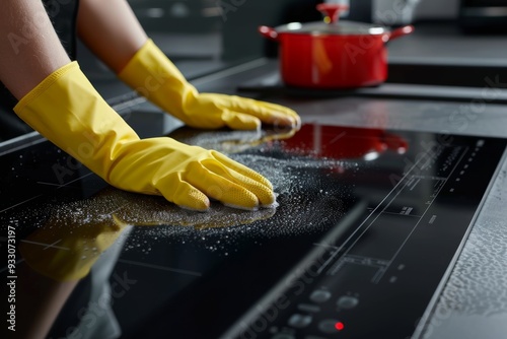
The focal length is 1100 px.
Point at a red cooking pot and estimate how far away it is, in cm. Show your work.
Location: (334, 51)
Edge pixels: (259, 30), (409, 32)
Apparent size = sqrt((409 - 259)^2 + (32 - 30)^2) = 150 px
Actual size ≈ 26.0 cm
Distance = focal length * actual size / apparent size = 1100 * 26.0 / 150 = 190.7 cm
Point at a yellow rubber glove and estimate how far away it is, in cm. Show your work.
Location: (136, 155)
Edge pixels: (24, 96), (270, 204)
Apparent size = sqrt((270 - 24)^2 + (204 - 96)^2) = 269 px
Actual size ≈ 32.0 cm
Distance = focal length * actual size / apparent size = 1100 * 32.0 / 269 = 130.9 cm
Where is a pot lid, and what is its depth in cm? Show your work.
Location: (332, 24)
Edge pixels: (277, 27), (387, 29)
Apparent size = sqrt((387 - 277)^2 + (29 - 27)^2) = 110 px
Actual size ≈ 19.4 cm
Distance = focal length * actual size / apparent size = 1100 * 19.4 / 110 = 194.0 cm
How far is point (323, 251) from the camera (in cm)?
113.6
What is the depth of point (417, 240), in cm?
117.2
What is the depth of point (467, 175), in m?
1.397
